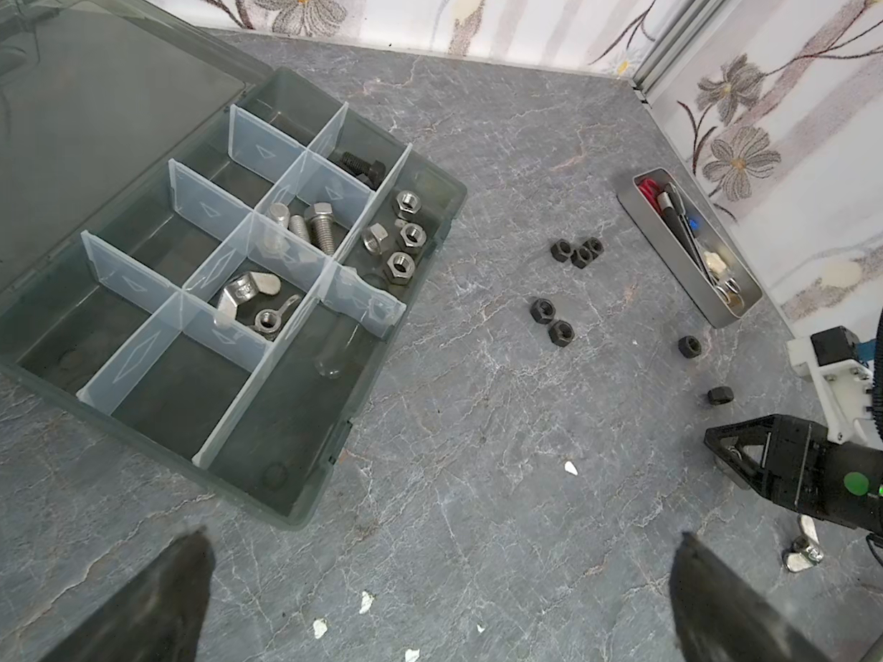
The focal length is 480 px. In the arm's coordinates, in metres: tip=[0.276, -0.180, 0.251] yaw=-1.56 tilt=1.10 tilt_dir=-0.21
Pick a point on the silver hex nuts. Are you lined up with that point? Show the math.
Silver hex nuts: at (414, 236)
Spot straight below the gripper: (270, 605)
Offset right in the picture ≈ 0.079 m
Offset up in the picture ≈ 0.270 m
Picture right, in the arm's axes = (cos(yaw), sin(yaw)) = (cos(-1.56), sin(-1.56)) = (0.011, -1.000)
Picture up, in the arm's axes = (-sin(yaw), cos(yaw)) = (1.000, 0.011)
Move = offset right × picture right + offset up × picture up = 0.079 × (0.011, -1.000) + 0.270 × (1.000, 0.011) = (0.271, -0.076) m
Target = tip + move = (0.276, -0.180) + (0.271, -0.076) = (0.547, -0.256) m
Distance to move = √(0.271² + (-0.076)²) = 0.281 m
Lined up (within 0.02 m)? 0.281 ≥ 0.02, so no
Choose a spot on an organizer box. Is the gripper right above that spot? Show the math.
Organizer box: at (64, 342)
Spot straight below the gripper: (270, 605)
Offset right in the picture ≈ -0.148 m
Offset up in the picture ≈ 0.128 m
Picture right, in the arm's axes = (cos(yaw), sin(yaw)) = (cos(-1.56), sin(-1.56)) = (0.011, -1.000)
Picture up, in the arm's axes = (-sin(yaw), cos(yaw)) = (1.000, 0.011)
Move = offset right × picture right + offset up × picture up = -0.148 × (0.011, -1.000) + 0.128 × (1.000, 0.011) = (0.126, 0.149) m
Target = tip + move = (0.276, -0.180) + (0.126, 0.149) = (0.402, -0.031) m
Distance to move = √(0.126² + 0.149²) = 0.195 m
Lined up (within 0.02 m)? 0.195 ≥ 0.02, so no
